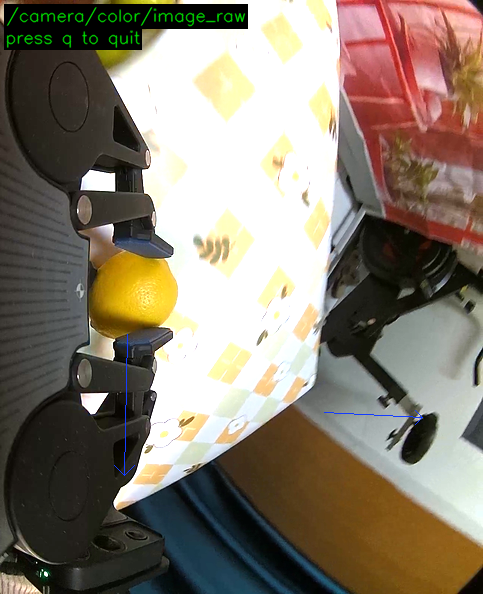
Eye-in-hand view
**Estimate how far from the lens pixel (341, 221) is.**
47.8 inches

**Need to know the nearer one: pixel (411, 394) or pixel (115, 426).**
pixel (115, 426)

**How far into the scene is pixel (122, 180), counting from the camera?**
3.7 inches

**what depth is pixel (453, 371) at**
36.8 inches

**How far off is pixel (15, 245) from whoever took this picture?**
1.6 inches

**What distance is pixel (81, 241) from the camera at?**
2.4 inches

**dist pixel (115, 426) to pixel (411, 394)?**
52.8 inches

